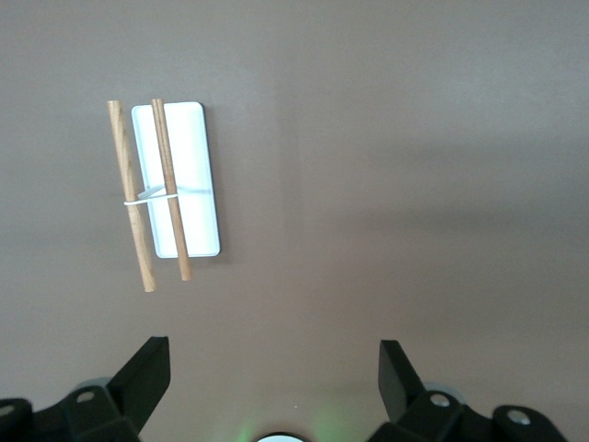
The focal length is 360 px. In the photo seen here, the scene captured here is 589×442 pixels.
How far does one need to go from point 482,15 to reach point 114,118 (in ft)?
1.619

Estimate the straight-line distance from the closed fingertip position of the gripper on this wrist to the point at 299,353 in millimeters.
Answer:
500

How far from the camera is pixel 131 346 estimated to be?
64.7cm

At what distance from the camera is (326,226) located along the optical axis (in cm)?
56.9

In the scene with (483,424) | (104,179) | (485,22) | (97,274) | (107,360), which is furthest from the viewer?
(107,360)

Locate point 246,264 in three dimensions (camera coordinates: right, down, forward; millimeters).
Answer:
(-85, 66, 593)

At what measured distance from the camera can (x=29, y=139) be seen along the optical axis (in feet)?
1.803

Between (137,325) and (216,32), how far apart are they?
1.643 ft

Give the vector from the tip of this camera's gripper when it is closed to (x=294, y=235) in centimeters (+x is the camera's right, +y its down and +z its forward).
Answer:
(0.6, -4.6, 41.1)

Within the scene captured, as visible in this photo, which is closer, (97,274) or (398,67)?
(398,67)

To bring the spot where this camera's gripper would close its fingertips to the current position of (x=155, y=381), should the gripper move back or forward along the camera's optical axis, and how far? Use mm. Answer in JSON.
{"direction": "back", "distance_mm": 26}

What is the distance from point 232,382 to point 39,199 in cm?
45.7

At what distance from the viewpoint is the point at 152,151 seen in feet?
1.777

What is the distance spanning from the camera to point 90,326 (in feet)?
2.095

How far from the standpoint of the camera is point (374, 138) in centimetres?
52.9

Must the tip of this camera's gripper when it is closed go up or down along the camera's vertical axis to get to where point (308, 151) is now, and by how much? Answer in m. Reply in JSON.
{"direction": "up", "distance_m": 0.173}

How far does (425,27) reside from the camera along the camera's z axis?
1.590 feet

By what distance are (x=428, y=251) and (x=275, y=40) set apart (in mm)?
393

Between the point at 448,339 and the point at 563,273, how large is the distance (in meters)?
0.212

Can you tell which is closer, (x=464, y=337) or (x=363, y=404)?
(x=464, y=337)

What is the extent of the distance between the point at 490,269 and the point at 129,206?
54.6cm

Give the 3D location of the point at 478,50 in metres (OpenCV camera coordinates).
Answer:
(0.250, -0.242, 0.490)

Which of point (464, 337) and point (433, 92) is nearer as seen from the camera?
point (433, 92)

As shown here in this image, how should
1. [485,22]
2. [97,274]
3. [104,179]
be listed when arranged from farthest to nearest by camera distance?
[97,274], [104,179], [485,22]

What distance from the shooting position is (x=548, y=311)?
0.592 metres

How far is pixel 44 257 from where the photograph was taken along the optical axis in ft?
1.981

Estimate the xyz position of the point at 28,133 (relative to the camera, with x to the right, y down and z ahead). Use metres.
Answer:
(-0.415, -0.142, 0.547)
